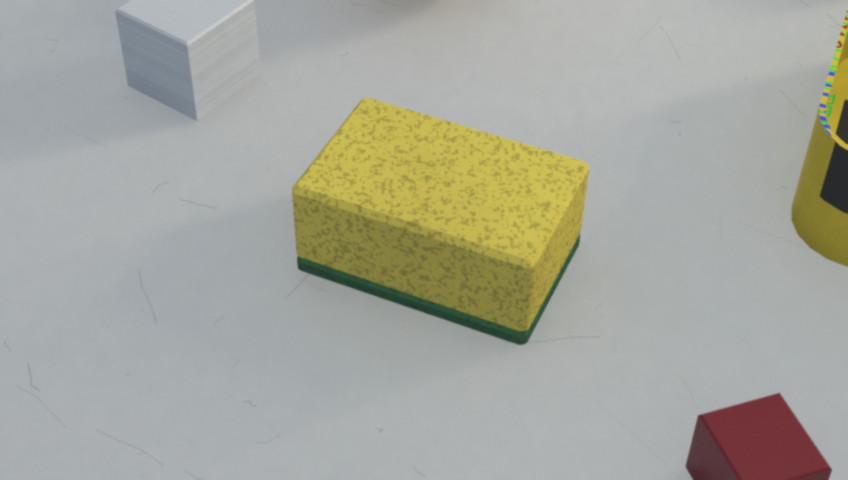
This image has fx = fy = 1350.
- Tell which is farther away: the block seen at (189, 50) or the sponge seen at (440, 218).
- The block
- Give me the depth of the spot at pixel (410, 290). Measure in mm.
- 466 mm
- Please verify whether the lens is less than 1000 mm from the spot at pixel (431, 292).
- Yes
- Would you say the spot at pixel (731, 345) sits under 1000 mm away from the camera?
- Yes
- Which is closer to where the photo was taken from, the spot at pixel (533, 226) or the spot at pixel (584, 155)?
- The spot at pixel (533, 226)
- What's the depth to the spot at pixel (761, 371)? Measure in mm.
- 455 mm
